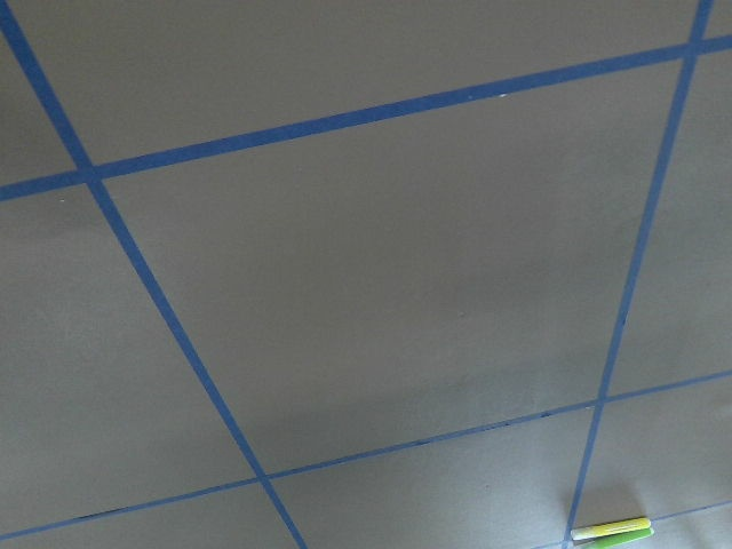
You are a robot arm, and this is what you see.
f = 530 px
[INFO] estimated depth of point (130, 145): 0.333m
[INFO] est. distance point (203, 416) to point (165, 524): 0.217m
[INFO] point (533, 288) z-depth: 0.470m
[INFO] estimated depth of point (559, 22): 0.323m
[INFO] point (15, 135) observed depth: 0.318m
